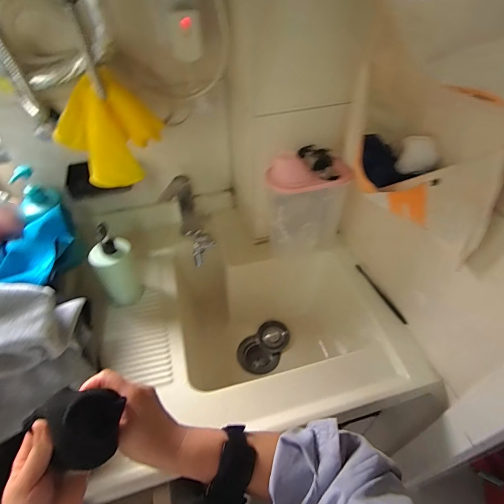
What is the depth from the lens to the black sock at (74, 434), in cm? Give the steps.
Opposite edges: (23, 428), (119, 428)
Real span parallel to the image plane ≈ 9.2 cm
Span in pixels = 119 − 23 = 96 px
Focal length ≈ 340 px
Distance = focal length × real span / span in pixels = 340 × 9.2 / 96 = 32.6 cm
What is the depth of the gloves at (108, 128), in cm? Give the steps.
Opposite edges: (68, 100), (144, 174)
Real span parallel to the image plane ≈ 17.5 cm
Span in pixels = √((144 − 68)² + (174 − 100)²) = 106 px
Distance = focal length × real span / span in pixels = 340 × 17.5 / 106 = 56.1 cm
